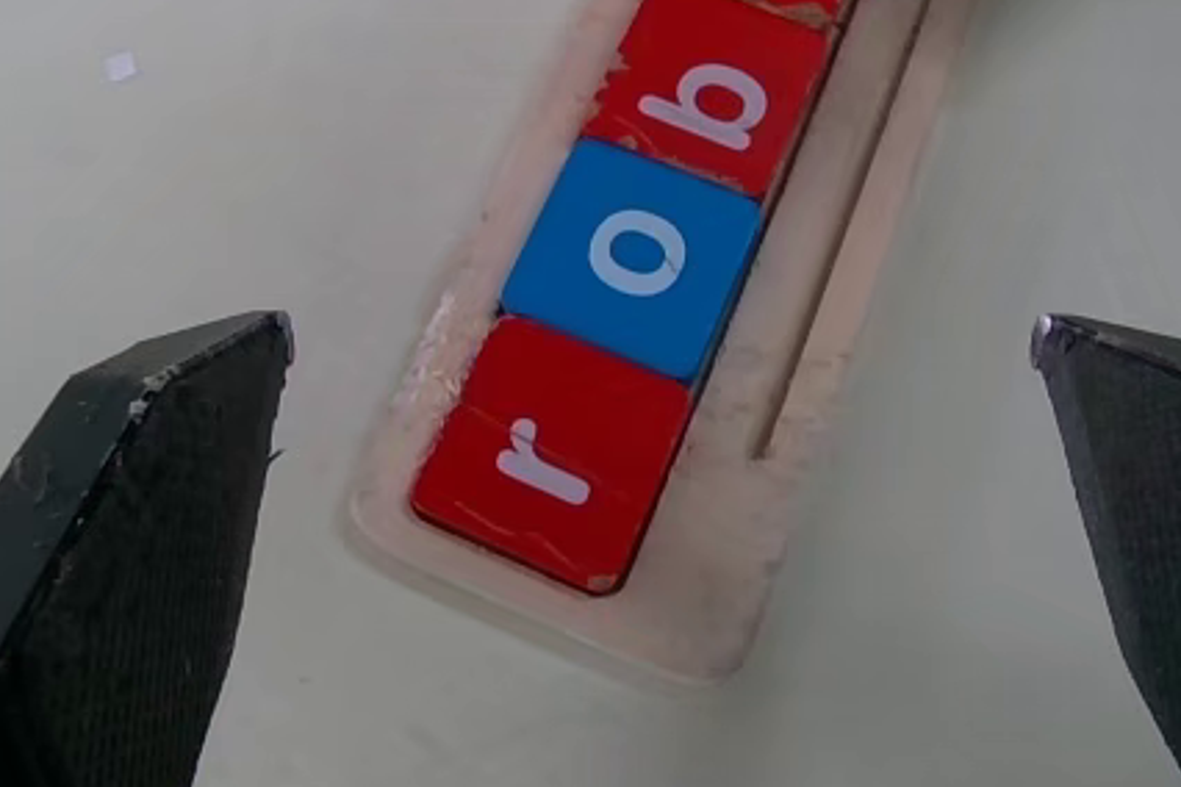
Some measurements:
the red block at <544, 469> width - 3.2 centimeters
